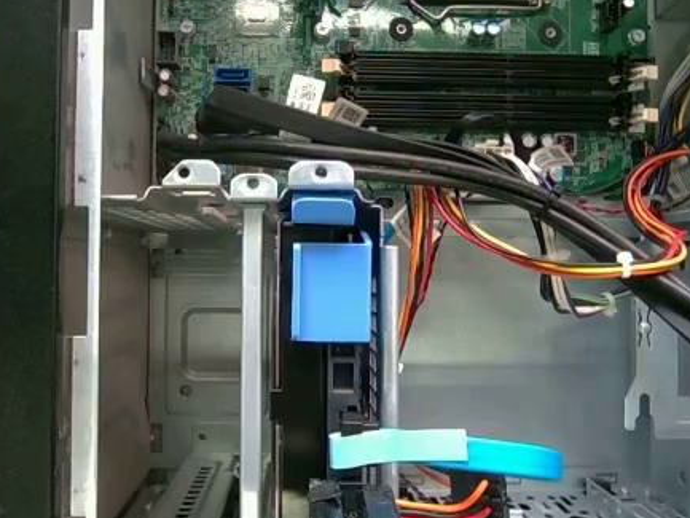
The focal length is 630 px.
Which one is closer up, the point at [464, 480] or the point at [155, 93]? the point at [464, 480]
Next, the distance between the point at [268, 384] and the point at [279, 217]. (in cm) 4.7 cm
By how much does the camera's distance to the point at [419, 7] exceed its distance to the point at [268, 384]? (in cm) 14.0 cm
Checking: how far is the point at [488, 287] from my camera right now? (in cm) 33.0 cm
How far does the point at [86, 418] lie from the point of view of this shot? (in cm) 15.3 cm
